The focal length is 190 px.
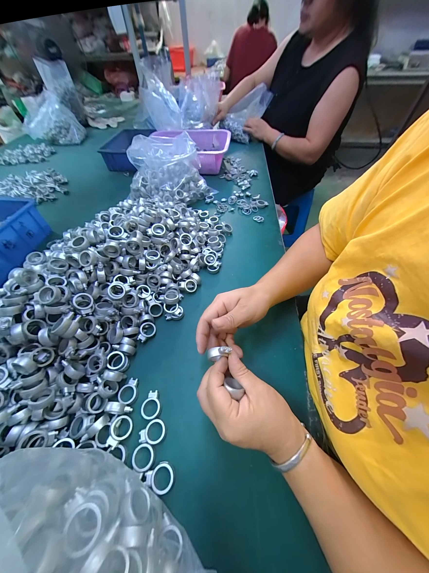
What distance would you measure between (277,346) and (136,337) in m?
0.233

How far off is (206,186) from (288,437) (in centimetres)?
59.2

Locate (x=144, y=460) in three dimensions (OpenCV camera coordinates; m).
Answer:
(-0.084, 0.207, 0.228)

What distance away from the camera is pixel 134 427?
0.253m

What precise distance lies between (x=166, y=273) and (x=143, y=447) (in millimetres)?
259

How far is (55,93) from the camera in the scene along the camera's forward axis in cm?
92.5

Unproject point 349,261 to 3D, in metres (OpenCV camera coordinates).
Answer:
(0.148, -0.027, 0.210)

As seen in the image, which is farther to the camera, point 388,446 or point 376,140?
point 376,140

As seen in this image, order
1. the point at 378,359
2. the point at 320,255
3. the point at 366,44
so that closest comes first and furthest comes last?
the point at 378,359 → the point at 320,255 → the point at 366,44

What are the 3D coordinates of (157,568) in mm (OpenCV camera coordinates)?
(-46, 230, 156)

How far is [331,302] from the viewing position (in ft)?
0.746

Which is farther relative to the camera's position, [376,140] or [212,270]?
[376,140]

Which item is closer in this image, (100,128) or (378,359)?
(378,359)

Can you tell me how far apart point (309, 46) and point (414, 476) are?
1030mm

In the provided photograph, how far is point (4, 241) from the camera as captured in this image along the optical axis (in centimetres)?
41.4

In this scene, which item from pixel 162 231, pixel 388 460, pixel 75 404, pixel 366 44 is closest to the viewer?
pixel 388 460

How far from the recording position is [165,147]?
56.1 cm

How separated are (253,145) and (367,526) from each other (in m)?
1.001

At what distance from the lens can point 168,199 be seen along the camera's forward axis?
527mm

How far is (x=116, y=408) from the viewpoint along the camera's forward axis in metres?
0.252

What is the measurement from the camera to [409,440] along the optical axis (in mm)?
129

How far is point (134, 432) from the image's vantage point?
0.250m

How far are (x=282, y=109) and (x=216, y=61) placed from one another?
2.942 ft
